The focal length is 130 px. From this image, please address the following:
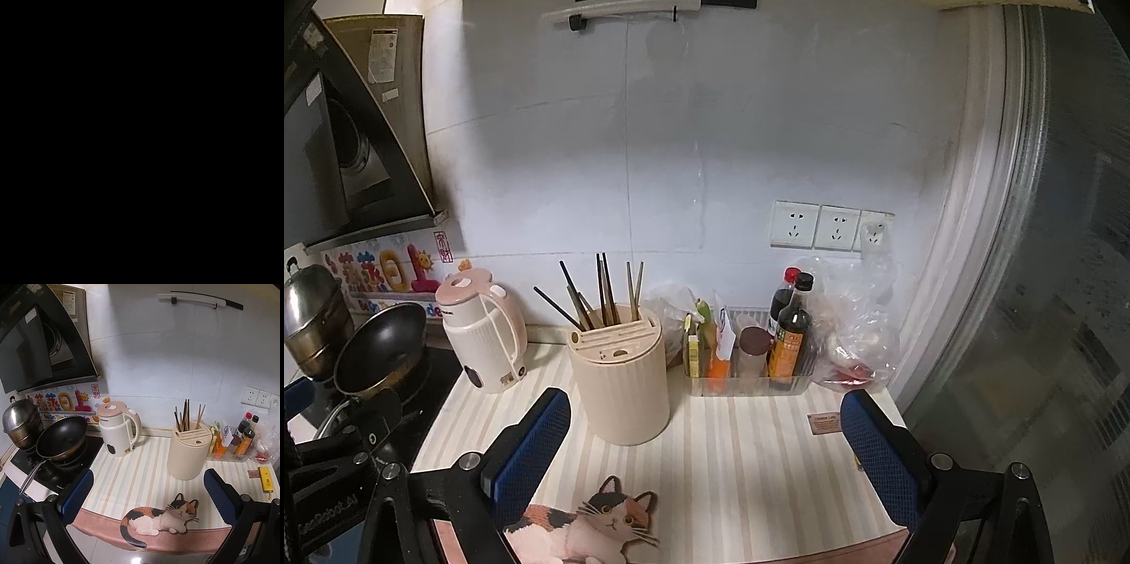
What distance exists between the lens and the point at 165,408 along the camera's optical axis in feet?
1.946

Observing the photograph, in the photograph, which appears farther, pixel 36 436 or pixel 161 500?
pixel 36 436

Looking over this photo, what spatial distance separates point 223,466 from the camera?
491 mm

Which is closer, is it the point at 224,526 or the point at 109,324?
the point at 224,526

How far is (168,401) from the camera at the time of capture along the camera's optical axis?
569mm

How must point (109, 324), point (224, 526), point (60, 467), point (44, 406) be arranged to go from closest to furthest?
point (224, 526)
point (109, 324)
point (60, 467)
point (44, 406)

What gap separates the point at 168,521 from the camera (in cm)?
34.2

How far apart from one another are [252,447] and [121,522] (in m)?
0.614

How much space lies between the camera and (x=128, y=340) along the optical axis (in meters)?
0.442

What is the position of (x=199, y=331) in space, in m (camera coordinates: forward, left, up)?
(0.358, -0.206, 0.340)

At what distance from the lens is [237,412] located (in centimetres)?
50.2

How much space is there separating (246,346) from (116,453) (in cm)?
72.4

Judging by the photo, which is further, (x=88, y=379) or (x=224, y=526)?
(x=88, y=379)

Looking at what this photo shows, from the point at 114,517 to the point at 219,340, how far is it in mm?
738

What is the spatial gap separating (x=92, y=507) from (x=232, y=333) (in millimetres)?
829

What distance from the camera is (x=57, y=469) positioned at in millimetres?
516

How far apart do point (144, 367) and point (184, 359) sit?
162 millimetres

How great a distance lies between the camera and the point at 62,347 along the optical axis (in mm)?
404

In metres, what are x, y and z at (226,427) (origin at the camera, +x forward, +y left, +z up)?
(0.448, -0.345, -0.011)

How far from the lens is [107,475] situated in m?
0.516

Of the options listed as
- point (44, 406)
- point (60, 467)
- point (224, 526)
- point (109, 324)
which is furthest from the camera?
point (44, 406)

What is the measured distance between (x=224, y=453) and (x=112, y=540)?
1.818ft

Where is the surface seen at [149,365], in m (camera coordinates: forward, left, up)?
(0.493, -0.035, 0.234)
